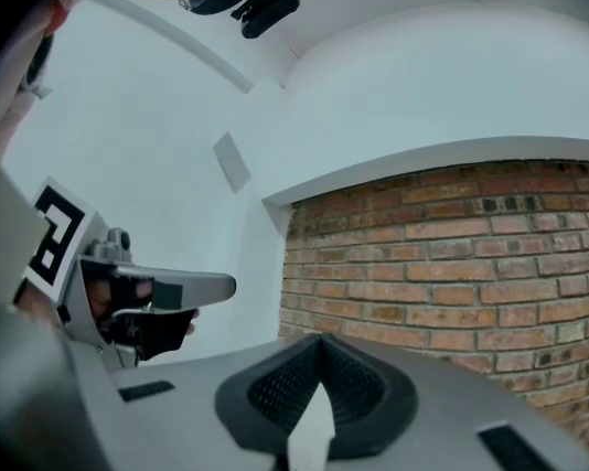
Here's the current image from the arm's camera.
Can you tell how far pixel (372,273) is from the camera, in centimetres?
44.5 centimetres
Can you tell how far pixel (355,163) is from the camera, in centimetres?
41.9 centimetres
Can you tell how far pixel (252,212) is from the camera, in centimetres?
65.7 centimetres
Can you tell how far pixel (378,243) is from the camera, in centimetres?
46.0 centimetres
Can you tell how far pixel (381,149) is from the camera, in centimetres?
37.5 centimetres
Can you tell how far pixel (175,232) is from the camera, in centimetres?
56.3 centimetres
